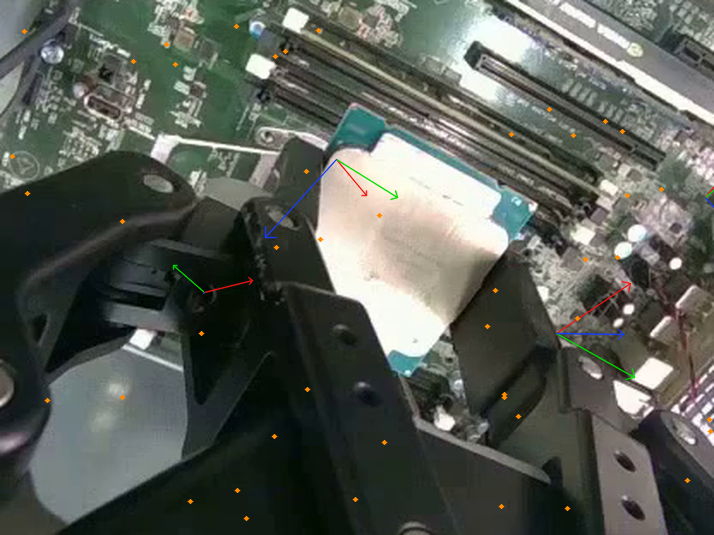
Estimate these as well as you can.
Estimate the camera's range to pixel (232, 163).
286 mm
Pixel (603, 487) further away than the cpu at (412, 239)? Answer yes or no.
no
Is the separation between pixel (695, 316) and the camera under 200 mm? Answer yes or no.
no
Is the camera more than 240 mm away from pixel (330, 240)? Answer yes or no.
no
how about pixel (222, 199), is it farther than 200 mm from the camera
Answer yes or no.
no
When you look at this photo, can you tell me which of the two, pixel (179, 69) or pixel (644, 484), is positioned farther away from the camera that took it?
pixel (179, 69)
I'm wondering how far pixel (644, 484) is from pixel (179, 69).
233 mm
